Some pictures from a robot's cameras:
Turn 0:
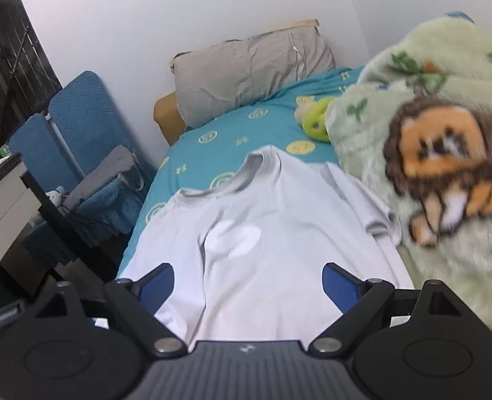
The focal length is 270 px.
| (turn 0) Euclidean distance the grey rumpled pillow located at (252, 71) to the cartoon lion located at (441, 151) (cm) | 91.3 |
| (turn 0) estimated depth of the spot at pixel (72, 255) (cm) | 114.7 |
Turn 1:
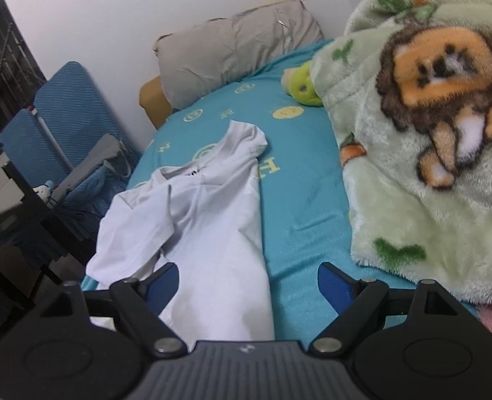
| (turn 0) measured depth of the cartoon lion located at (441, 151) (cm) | 22.5 |
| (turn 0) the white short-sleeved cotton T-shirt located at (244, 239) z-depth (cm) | 42.3 |
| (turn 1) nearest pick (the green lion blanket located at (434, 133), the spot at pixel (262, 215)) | green lion blanket located at (434, 133) |
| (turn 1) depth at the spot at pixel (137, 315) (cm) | 6.9 |
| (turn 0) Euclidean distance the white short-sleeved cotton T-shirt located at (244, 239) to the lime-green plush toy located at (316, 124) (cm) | 35.2 |
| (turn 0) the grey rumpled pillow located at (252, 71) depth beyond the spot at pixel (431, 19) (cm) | 40.3 |
